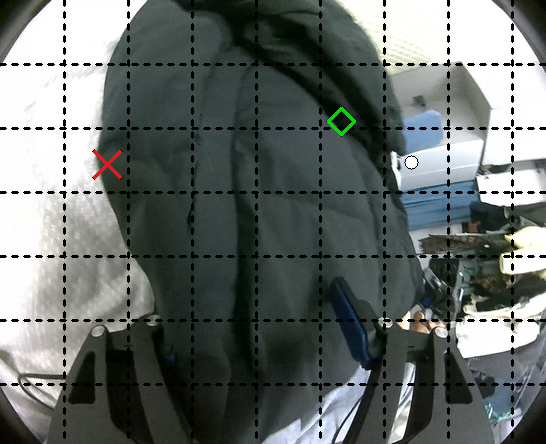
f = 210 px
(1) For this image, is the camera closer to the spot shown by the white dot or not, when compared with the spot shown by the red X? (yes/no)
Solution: No
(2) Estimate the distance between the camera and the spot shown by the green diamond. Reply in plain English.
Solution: About 23.3 centimeters.
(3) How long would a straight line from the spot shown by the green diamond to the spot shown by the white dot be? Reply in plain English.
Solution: Around 142.0 centimeters, point to point.
